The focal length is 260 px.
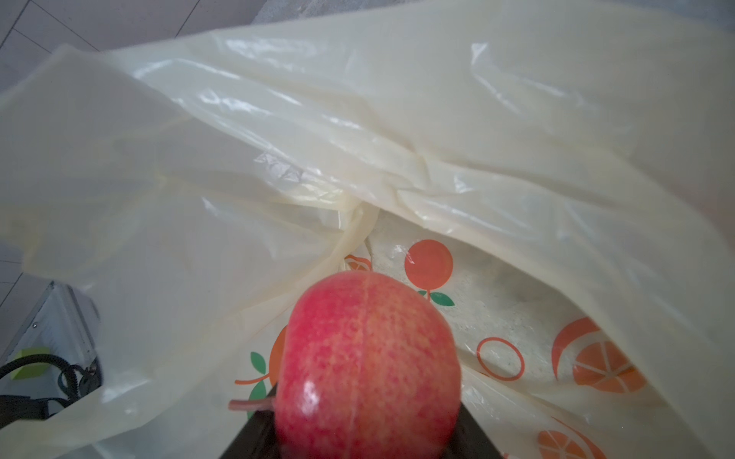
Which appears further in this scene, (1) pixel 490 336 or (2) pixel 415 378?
(1) pixel 490 336

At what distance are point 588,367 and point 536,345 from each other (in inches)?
1.31

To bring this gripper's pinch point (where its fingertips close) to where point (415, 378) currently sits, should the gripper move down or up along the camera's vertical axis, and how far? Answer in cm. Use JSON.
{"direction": "up", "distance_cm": 1.8}

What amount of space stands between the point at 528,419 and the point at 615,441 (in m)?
0.05

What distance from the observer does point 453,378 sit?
2.88 inches

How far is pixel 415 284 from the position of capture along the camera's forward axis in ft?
0.79

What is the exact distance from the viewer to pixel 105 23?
1.126 feet

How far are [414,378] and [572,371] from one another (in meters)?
0.20

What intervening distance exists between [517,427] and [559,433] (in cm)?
2.6

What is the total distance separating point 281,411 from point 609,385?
233 millimetres

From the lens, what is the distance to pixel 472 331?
8.54 inches

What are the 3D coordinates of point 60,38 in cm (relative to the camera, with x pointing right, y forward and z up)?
(-37.2, 32.5, 23.8)

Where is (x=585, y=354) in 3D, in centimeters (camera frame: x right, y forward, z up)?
(16.7, 18.8, -7.7)

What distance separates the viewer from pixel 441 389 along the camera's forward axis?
6.8 cm

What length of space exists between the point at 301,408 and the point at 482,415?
201 mm

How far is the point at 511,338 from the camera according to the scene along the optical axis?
0.21 meters

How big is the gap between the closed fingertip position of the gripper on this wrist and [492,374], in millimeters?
162

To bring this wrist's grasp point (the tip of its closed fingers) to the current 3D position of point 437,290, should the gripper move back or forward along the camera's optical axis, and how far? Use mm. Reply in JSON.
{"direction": "forward", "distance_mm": 138}

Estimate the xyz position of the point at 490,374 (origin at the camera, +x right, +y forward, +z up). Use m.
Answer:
(0.107, 0.206, -0.100)

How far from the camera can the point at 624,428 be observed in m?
0.17

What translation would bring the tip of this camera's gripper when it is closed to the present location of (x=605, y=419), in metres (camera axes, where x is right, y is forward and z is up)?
(0.171, 0.082, -0.064)

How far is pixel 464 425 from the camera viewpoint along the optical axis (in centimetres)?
6.7

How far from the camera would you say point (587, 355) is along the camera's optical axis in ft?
0.61

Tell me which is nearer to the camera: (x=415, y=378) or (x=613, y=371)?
(x=415, y=378)

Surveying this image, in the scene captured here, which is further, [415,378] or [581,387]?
[581,387]
